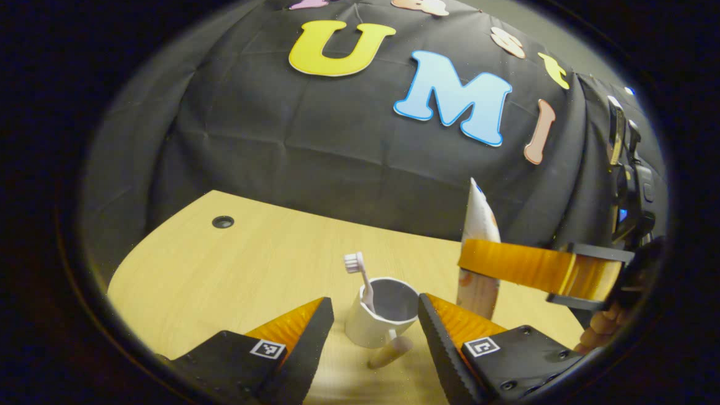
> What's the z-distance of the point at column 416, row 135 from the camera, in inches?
21.7
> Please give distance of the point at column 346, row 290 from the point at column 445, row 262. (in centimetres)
32.7
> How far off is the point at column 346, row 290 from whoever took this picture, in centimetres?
33.7
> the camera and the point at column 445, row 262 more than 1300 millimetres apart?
No
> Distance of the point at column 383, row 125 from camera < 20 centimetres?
No
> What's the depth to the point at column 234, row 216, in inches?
18.7
